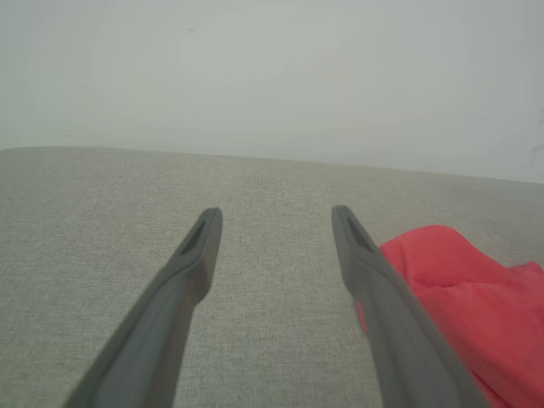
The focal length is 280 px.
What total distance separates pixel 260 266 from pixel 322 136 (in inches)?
17.23

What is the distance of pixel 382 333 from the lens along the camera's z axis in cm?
6.3

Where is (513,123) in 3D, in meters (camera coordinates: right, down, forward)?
(0.573, -0.192, 0.602)

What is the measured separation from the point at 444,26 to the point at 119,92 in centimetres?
64.9

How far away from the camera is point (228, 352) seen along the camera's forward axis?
0.188 meters

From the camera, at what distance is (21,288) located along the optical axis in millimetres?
211

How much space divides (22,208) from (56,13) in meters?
0.405

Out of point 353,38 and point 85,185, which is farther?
point 353,38

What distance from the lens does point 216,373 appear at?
0.178 metres

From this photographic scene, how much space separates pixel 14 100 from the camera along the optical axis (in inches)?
21.82

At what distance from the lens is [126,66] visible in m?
0.525

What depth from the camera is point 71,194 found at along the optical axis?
12.32 inches

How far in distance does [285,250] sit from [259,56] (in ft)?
1.361

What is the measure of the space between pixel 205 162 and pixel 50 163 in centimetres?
20.1

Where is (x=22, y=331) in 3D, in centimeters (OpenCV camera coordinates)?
(-16.5, 8.5, 18.6)

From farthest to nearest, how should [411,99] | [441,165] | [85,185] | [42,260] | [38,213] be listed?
1. [441,165]
2. [411,99]
3. [85,185]
4. [38,213]
5. [42,260]

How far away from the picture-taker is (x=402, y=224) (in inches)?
12.41

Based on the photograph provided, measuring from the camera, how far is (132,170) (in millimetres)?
371

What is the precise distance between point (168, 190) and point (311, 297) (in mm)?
209

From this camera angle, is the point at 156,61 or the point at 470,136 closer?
the point at 156,61

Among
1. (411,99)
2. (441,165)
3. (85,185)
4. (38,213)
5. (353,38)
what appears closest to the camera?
(38,213)

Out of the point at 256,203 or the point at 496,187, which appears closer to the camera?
the point at 256,203

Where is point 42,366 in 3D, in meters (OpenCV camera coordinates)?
(-0.141, 0.100, 0.172)
